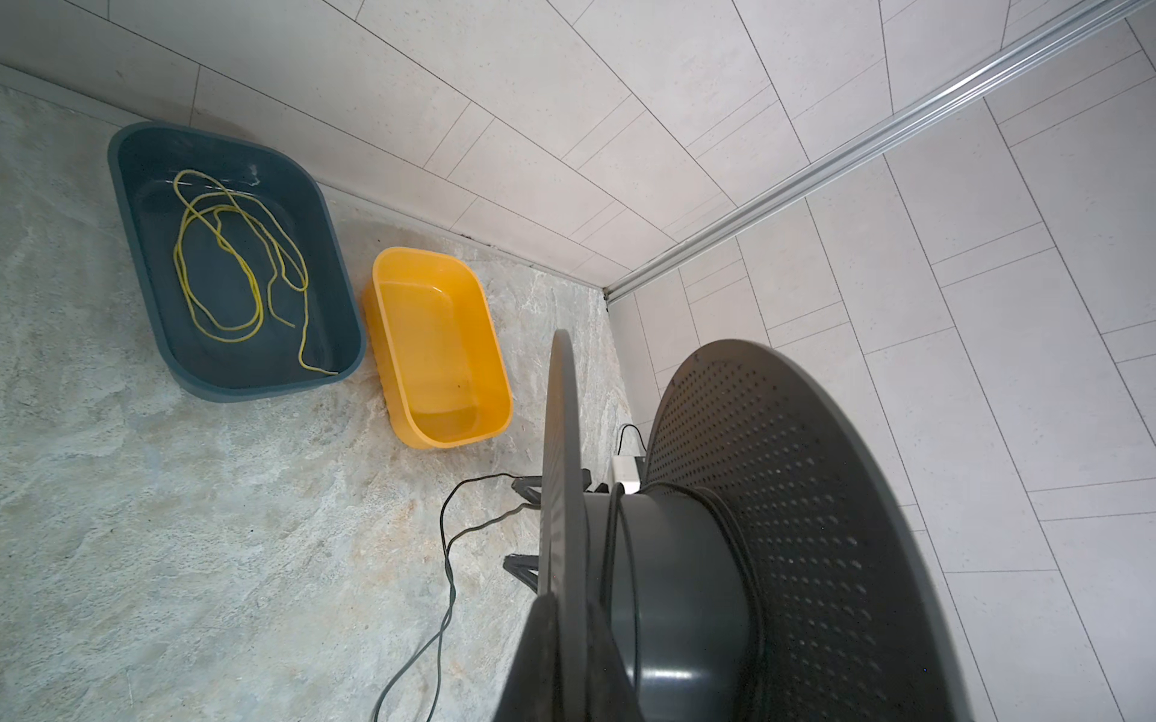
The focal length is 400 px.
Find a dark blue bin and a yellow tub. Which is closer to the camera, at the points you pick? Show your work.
Dark blue bin: pixel (250, 369), depth ≈ 40.7 cm
Yellow tub: pixel (427, 311), depth ≈ 58.4 cm
Depths: 40.7 < 58.4
Closer: dark blue bin
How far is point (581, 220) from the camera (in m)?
0.754
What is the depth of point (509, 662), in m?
0.526
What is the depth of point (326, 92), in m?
0.446
